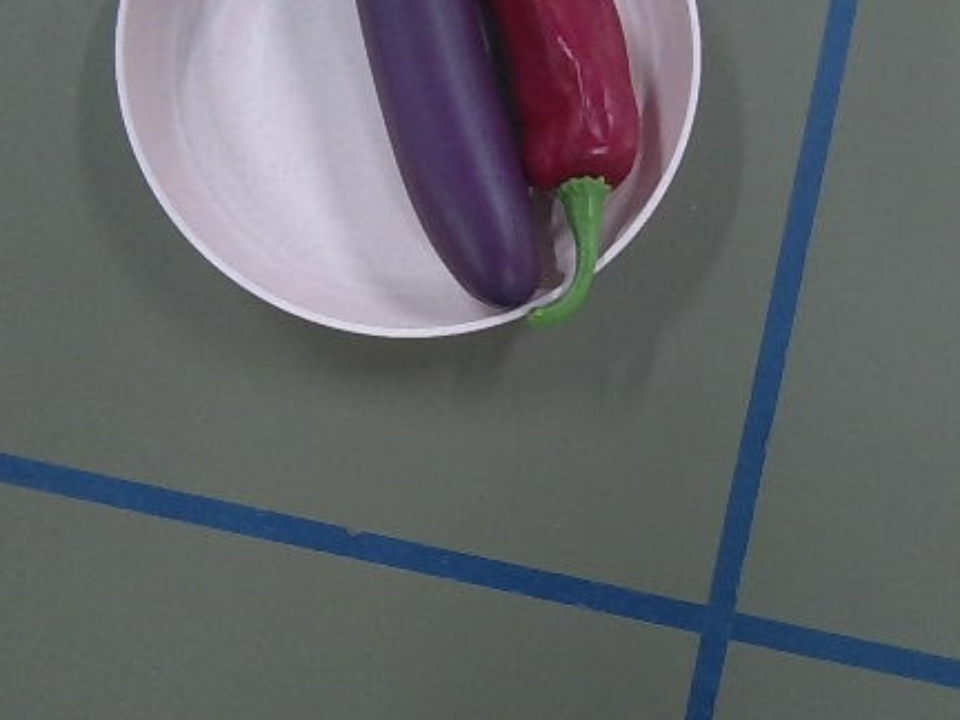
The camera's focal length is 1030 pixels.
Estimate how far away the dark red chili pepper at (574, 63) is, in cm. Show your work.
Real size ≈ 4.1 cm
Endpoints: (510, 75), (628, 54)
Size in pixels = sqrt((628 - 510)^2 + (75 - 54)^2) = 120 px
Depth = focal length * real size / size in pixels = 1030 * 4.1 / 120 = 35.2 cm
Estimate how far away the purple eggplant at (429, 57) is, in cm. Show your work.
Real size ≈ 3.9 cm
Endpoints: (371, 72), (486, 44)
Size in pixels = sqrt((486 - 371)^2 + (72 - 44)^2) = 118 px
Depth = focal length * real size / size in pixels = 1030 * 3.9 / 118 = 34.0 cm
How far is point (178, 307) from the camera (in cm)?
37.1
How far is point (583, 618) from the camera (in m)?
0.368
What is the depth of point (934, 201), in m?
0.384
